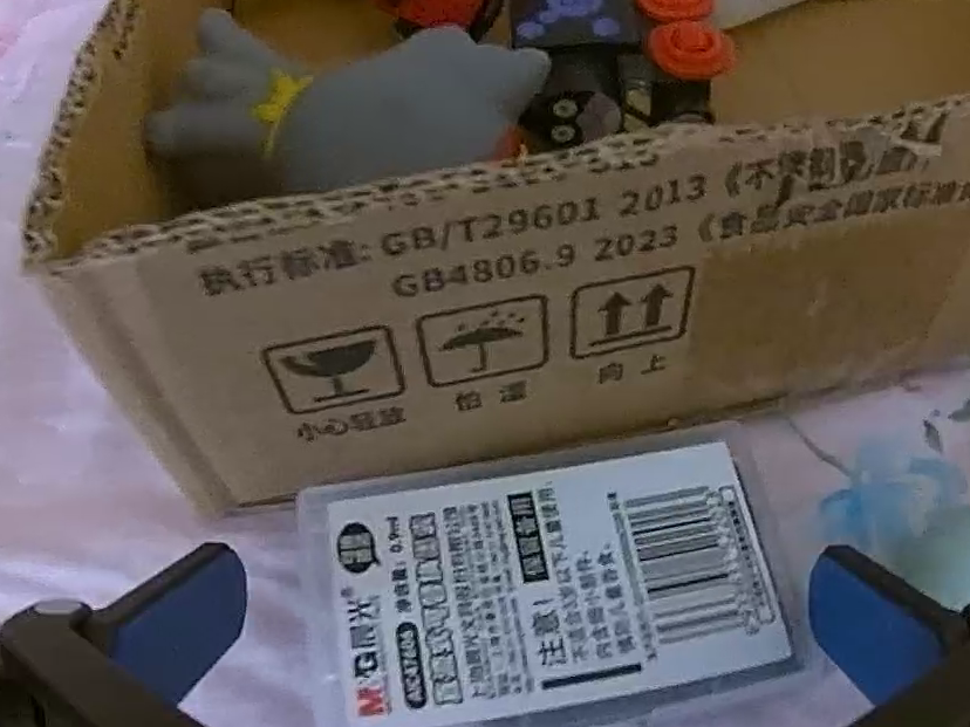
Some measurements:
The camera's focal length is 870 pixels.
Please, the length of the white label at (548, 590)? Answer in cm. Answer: 7.8
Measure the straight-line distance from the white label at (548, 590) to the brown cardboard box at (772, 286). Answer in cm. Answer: 6.5
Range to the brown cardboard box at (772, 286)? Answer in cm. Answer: 14.3
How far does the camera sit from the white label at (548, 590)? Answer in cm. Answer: 14.8
